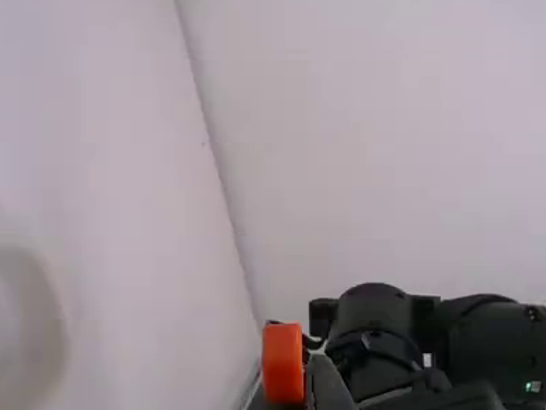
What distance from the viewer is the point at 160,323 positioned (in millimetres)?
713

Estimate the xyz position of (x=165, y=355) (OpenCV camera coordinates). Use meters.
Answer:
(-0.138, 0.194, 0.711)

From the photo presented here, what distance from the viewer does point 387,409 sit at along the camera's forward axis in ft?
0.716

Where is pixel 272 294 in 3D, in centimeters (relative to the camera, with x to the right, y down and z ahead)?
(0.0, 16.8, 102.6)

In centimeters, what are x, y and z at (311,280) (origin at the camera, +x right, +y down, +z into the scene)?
(7.1, 13.9, 100.2)

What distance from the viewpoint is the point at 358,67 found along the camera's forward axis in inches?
35.46

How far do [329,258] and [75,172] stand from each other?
518 millimetres

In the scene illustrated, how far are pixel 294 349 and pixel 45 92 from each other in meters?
0.566

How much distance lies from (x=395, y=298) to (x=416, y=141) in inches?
24.42

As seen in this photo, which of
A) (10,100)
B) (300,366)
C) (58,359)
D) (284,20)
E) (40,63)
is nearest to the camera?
(300,366)

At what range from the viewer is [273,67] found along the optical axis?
0.938 m

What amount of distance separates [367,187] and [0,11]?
61.7 centimetres

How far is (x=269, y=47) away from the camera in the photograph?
0.933 m

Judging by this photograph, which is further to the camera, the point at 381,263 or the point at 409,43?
the point at 381,263

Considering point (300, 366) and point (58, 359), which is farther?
point (58, 359)

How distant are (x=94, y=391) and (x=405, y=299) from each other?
374 millimetres

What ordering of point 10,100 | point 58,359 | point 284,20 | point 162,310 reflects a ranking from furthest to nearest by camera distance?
point 284,20, point 162,310, point 10,100, point 58,359

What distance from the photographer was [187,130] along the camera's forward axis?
0.906 meters

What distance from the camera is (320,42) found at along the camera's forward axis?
2.976ft

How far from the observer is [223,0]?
93.4 centimetres

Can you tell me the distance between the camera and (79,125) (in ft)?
2.031

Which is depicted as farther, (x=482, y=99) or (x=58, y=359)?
(x=482, y=99)

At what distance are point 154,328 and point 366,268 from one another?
0.425 meters
